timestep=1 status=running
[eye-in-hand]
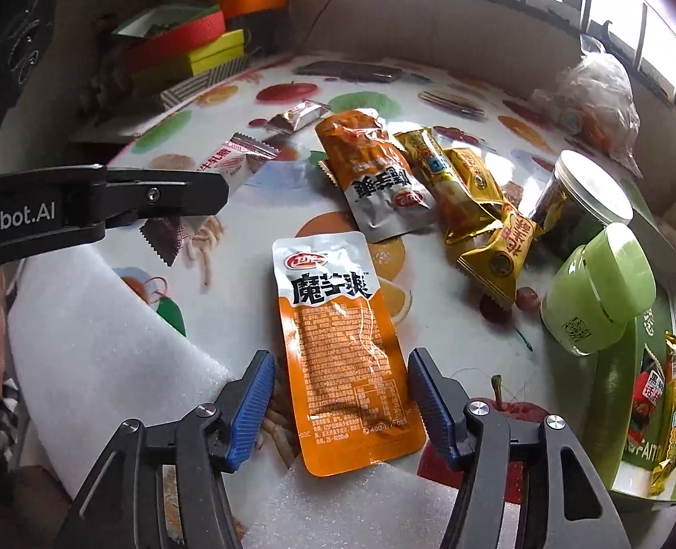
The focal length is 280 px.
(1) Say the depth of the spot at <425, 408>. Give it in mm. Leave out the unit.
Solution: 89
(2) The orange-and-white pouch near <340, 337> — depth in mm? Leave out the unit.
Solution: 122
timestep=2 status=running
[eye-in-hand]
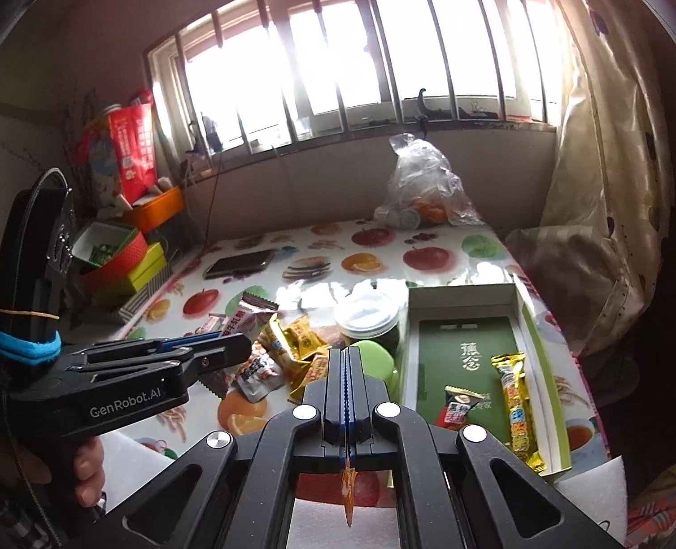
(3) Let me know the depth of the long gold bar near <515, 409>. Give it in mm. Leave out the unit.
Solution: 184
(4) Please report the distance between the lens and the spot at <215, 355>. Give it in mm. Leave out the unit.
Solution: 139
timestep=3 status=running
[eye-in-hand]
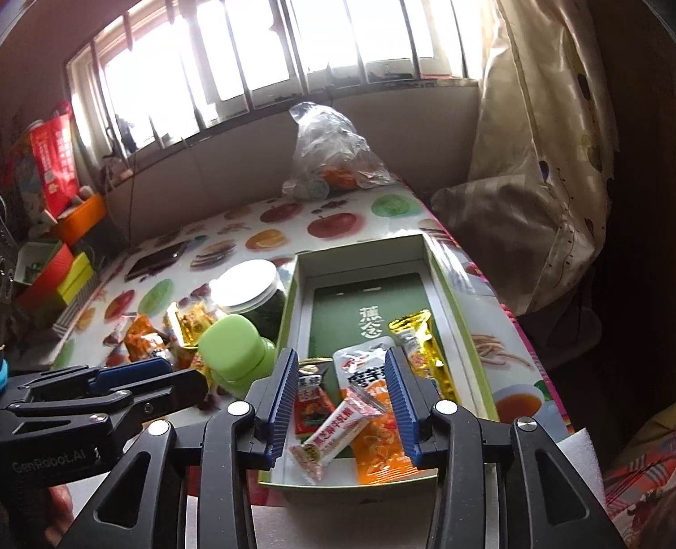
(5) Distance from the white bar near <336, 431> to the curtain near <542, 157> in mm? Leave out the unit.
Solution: 563
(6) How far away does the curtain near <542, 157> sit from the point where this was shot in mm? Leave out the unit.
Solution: 389
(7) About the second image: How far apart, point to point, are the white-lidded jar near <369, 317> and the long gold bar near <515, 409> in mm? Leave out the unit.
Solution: 174
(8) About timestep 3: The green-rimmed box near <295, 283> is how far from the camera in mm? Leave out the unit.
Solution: 291
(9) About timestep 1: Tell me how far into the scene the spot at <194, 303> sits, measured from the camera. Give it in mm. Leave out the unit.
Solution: 143
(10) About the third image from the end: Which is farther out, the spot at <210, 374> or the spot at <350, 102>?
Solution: spot at <350, 102>
